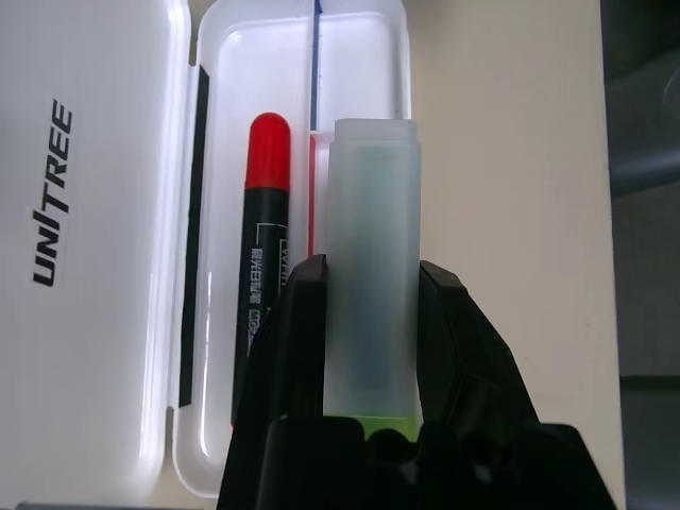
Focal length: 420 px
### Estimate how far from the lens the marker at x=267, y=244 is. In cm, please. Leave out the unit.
15.4

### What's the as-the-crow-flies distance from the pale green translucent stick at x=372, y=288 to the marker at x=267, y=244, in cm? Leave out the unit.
6.2

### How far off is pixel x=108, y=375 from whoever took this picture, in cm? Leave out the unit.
13.5

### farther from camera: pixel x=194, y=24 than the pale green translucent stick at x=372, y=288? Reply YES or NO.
YES.

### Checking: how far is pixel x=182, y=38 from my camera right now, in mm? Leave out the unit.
167

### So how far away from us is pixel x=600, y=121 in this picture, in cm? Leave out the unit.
16.1

